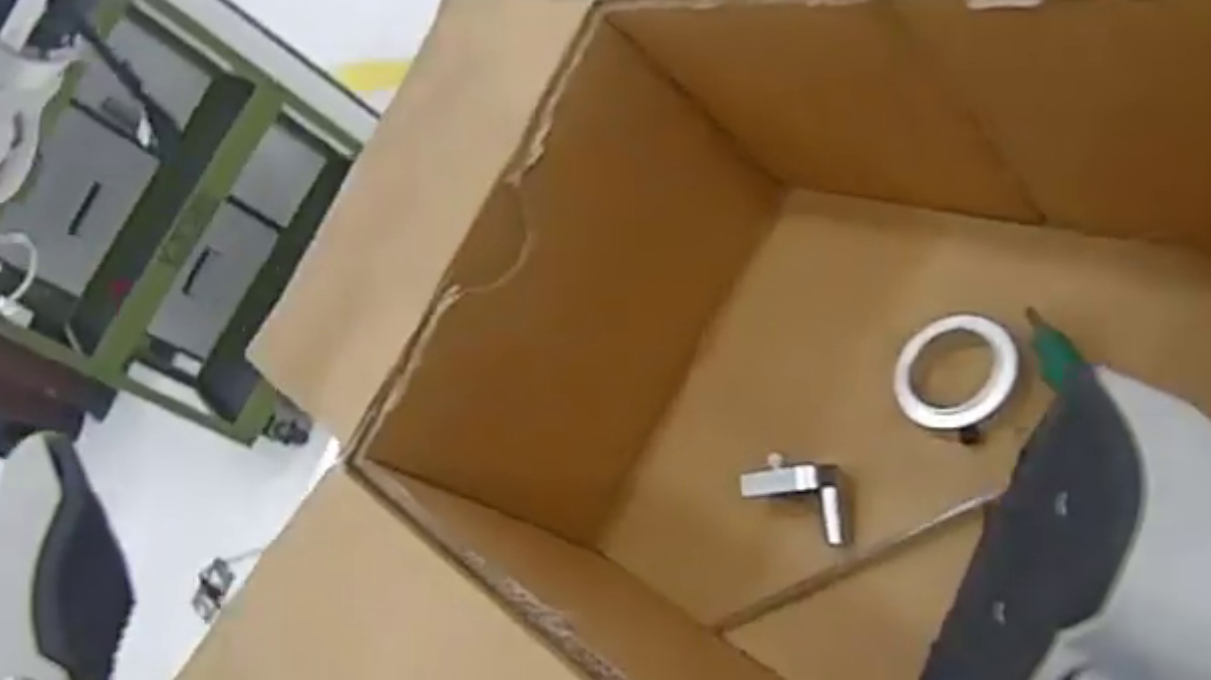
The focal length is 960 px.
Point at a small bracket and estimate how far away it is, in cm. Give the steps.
Position in the image: (804, 486)
Edge pixels: (762, 466), (851, 517)
Size in pixels = √((851 - 762)² + (517 - 466)²) = 103 px
Physical size ≈ 4.4 cm
Distance = focal length × physical size / size in pixels = 960 × 4.4 / 103 = 41.0 cm
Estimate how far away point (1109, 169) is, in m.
0.32
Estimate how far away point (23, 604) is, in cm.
9.1
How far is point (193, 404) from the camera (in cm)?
200.1
